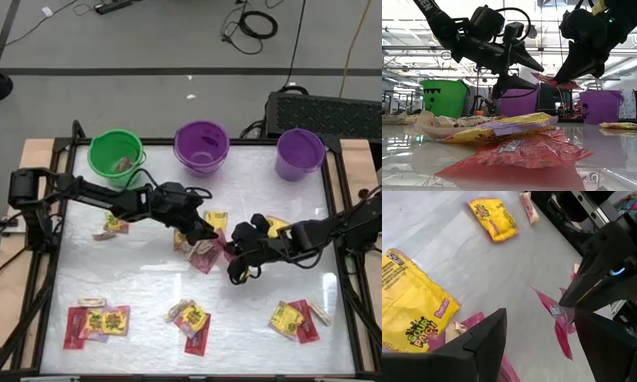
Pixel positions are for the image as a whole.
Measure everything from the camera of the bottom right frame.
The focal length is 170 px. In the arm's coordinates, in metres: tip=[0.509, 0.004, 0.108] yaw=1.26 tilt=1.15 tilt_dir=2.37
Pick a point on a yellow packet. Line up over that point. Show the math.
Yellow packet: at (397, 298)
Spot straight below the gripper: (460, 349)
Gap right in the picture ≈ -0.067 m
Gap up in the picture ≈ 0.027 m
Picture right, in the arm's axes = (cos(yaw), sin(yaw)) = (cos(1.26), sin(1.26)) = (0.306, 0.952)
Picture up, in the arm's axes = (-sin(yaw), cos(yaw)) = (-0.952, 0.306)
Move = gap right · picture right + gap up · picture up = -0.067 · (0.306, 0.952) + 0.027 · (-0.952, 0.306) = (-0.046, -0.056) m
New position = tip + move = (0.509, 0.004) + (-0.046, -0.056) = (0.463, -0.052) m
Length of the move = √((-0.046)² + (-0.056)²) = 0.072 m
Already lined up (within 0.02 m)? 0.072 ≥ 0.02, so no
